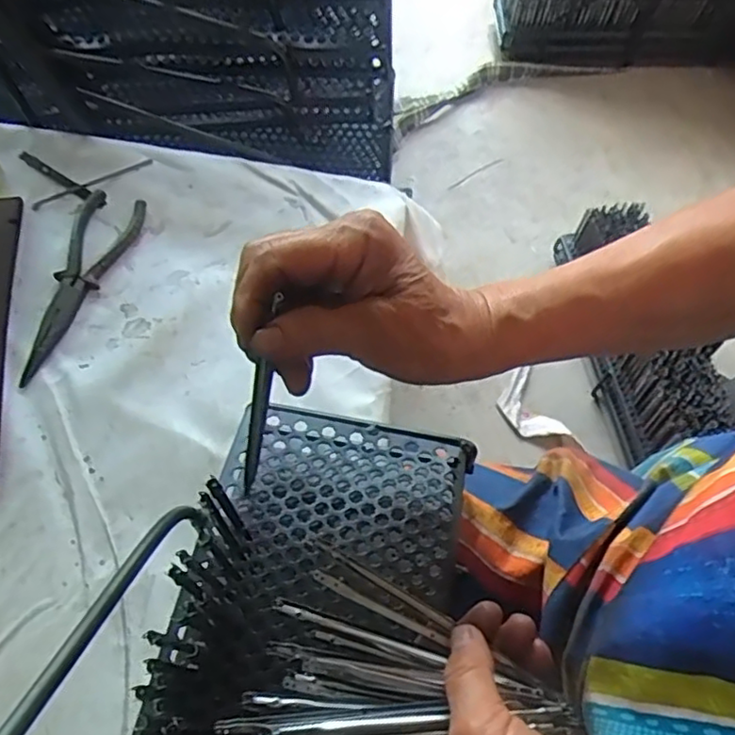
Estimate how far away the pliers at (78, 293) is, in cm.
52.7
